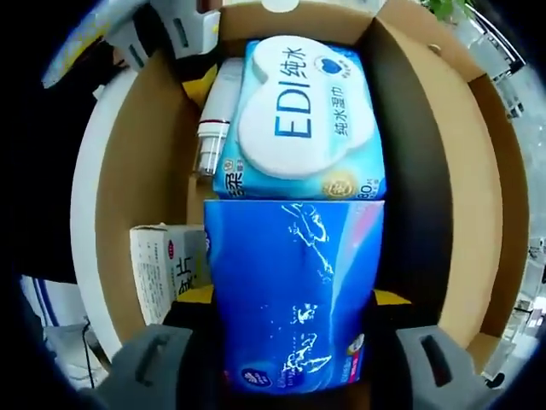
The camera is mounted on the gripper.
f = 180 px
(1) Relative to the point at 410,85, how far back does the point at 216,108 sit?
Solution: 5.1 centimetres.
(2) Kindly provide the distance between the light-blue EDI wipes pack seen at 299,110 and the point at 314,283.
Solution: 8.4 centimetres.
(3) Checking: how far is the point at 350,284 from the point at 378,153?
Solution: 7.3 centimetres.
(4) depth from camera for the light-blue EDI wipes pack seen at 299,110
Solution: 8.1 centimetres.
